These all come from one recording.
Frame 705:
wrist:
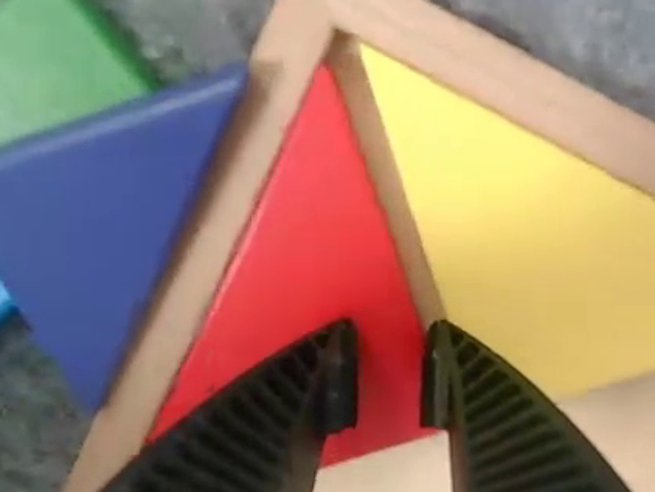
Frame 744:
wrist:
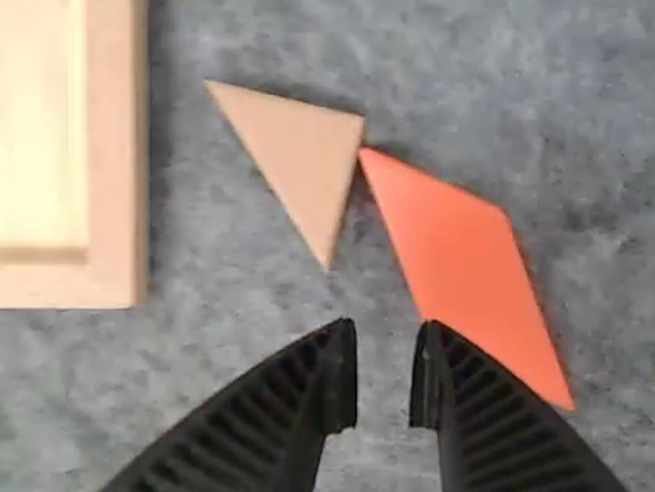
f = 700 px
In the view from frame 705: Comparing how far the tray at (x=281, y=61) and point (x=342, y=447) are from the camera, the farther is point (x=342, y=447).
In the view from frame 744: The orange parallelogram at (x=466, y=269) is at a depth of 15.8cm.
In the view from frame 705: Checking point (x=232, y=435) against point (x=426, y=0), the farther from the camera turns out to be point (x=426, y=0).
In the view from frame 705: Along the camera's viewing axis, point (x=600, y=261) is 12.6cm out.
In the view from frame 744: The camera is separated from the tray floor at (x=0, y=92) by 15.8cm.
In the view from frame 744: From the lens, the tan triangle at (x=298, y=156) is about 15.2cm away.
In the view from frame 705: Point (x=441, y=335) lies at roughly 12.4cm from the camera.
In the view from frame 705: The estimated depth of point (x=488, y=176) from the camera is 12.4cm.
